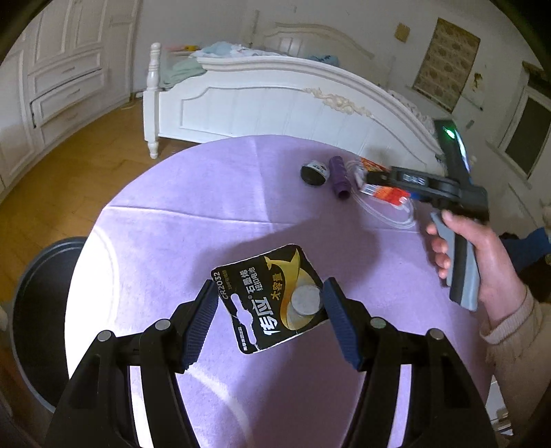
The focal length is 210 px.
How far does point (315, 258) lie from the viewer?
199mm

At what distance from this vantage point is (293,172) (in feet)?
0.928

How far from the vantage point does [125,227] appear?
0.518 ft

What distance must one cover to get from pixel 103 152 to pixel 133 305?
1541mm

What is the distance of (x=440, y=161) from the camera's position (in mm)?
897

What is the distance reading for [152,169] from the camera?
8.47 inches

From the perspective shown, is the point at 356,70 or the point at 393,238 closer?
the point at 393,238

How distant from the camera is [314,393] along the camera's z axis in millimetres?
116

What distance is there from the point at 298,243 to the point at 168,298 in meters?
0.129

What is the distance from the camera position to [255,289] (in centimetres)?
12.9

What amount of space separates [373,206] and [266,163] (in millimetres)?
170

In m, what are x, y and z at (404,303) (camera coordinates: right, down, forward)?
(0.147, 0.080, 0.188)

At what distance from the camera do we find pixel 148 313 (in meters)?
0.123

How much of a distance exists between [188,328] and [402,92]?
3.327 meters

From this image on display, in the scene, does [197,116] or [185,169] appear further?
[197,116]

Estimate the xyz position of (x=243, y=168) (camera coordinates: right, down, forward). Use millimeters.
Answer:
(-33, -77, 258)

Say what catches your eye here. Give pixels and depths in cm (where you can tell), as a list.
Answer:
- dark round bin [41,310]
- purple-clothed round table [193,207]: 19.6 cm
- red carton [382,193]: 29.5 cm
- black battery card [269,296]: 12.6 cm
- purple tube [339,179]: 27.6 cm
- black cap [313,172]: 27.9 cm

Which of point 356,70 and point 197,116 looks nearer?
point 197,116
